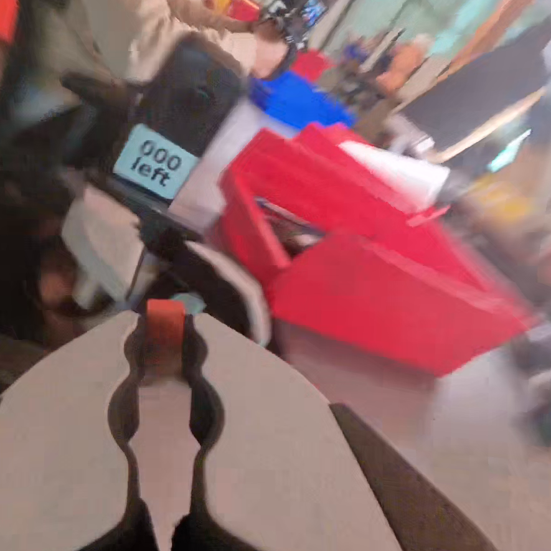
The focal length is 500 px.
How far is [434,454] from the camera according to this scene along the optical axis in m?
0.456

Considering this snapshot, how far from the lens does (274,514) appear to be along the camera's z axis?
2.77 inches

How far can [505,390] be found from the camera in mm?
707

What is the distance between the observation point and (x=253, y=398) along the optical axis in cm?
9.5

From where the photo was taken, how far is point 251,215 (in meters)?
0.506

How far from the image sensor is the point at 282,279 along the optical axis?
0.445 metres

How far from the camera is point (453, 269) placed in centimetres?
67.9
